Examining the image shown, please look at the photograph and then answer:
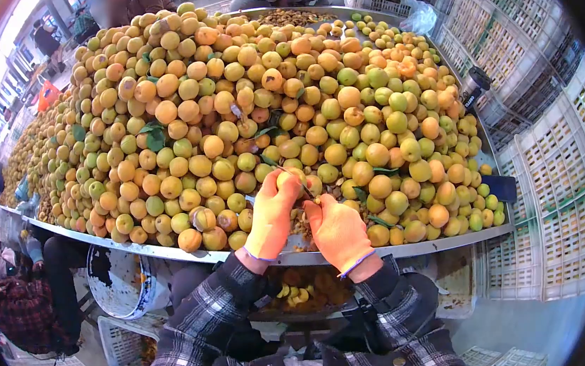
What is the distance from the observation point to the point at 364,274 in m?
0.29

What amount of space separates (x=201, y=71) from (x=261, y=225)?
339 mm

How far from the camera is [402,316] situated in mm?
258

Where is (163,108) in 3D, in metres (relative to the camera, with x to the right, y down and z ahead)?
(-0.262, -0.154, 0.365)

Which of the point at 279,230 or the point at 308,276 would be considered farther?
the point at 308,276

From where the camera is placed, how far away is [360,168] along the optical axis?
0.42 metres

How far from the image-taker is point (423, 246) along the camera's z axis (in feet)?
1.26

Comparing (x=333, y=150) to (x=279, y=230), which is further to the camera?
(x=333, y=150)

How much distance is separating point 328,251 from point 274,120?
327 mm

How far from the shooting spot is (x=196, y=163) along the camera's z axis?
415 mm

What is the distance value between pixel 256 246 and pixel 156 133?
33.6 cm

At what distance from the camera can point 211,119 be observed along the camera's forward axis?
0.47 m

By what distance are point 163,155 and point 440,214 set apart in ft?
2.02

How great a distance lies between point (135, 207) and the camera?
38.5 cm

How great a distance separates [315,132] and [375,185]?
0.17 meters

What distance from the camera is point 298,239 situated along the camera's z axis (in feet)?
1.50

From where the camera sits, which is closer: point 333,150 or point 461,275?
point 333,150

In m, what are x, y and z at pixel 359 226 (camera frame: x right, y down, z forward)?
(0.104, 0.067, 0.319)

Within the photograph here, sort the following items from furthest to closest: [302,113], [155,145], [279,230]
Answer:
[302,113] → [155,145] → [279,230]

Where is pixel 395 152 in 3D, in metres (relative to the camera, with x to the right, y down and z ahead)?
(0.217, -0.066, 0.416)

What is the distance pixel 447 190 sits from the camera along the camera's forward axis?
379 millimetres

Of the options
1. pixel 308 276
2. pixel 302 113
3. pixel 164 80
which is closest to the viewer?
pixel 164 80

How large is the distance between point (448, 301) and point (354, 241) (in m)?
0.76
